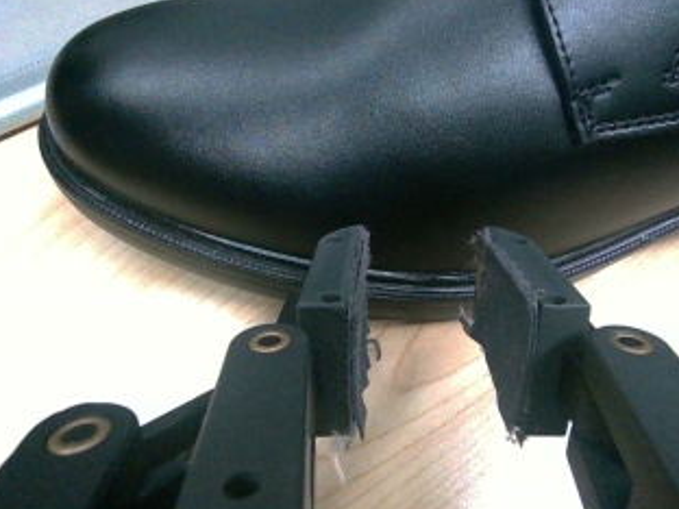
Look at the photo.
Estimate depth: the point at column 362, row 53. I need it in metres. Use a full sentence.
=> Looking through the camera, the point at column 362, row 53 is about 0.106 metres away.
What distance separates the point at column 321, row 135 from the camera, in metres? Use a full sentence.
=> The estimated depth of the point at column 321, row 135 from the camera is 0.107 metres.
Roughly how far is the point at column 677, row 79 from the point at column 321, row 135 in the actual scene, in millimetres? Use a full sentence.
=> The direct distance between the point at column 677, row 79 and the point at column 321, row 135 works out to 76 millimetres.
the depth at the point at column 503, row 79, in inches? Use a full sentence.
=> The camera is separated from the point at column 503, row 79 by 3.9 inches.
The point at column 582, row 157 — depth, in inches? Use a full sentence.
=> The depth of the point at column 582, row 157 is 4.0 inches.
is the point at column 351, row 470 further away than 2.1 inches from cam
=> yes
